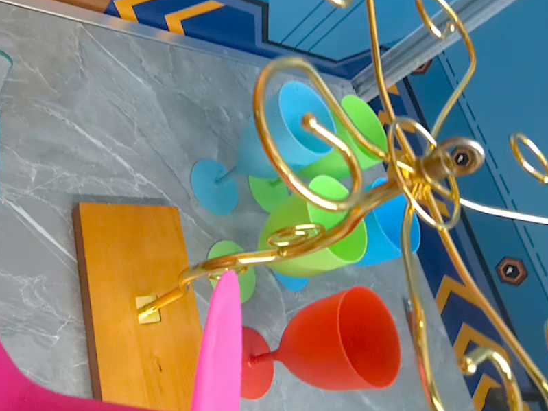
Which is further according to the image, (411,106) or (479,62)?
(411,106)

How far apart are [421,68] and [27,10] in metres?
0.734

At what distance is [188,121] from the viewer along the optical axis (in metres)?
0.610

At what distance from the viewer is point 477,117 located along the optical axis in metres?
0.898

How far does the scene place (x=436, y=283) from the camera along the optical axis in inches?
36.87

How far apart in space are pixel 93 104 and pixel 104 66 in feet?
0.201

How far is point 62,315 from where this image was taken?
15.76 inches

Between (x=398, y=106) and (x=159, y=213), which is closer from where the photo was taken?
(x=159, y=213)

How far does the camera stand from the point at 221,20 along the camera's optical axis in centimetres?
70.8

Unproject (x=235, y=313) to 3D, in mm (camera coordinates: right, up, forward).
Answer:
(-12, -28, 128)

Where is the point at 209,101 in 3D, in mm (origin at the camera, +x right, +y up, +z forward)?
(-97, 139, 655)

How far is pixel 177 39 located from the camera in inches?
25.84

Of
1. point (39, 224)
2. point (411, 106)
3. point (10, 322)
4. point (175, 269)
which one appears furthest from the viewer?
point (411, 106)

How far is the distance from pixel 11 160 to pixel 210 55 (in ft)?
1.200

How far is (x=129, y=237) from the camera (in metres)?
0.458

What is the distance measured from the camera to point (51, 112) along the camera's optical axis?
18.39 inches

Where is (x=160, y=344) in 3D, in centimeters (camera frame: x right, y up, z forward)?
(-11.4, -12.7, 44.0)

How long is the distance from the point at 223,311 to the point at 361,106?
1.674 ft

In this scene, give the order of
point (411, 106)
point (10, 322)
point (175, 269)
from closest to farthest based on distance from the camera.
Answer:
point (10, 322), point (175, 269), point (411, 106)

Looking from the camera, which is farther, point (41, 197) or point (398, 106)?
point (398, 106)

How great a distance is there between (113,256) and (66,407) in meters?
0.362

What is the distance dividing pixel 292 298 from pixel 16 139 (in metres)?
0.384

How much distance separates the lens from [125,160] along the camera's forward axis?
51.4cm
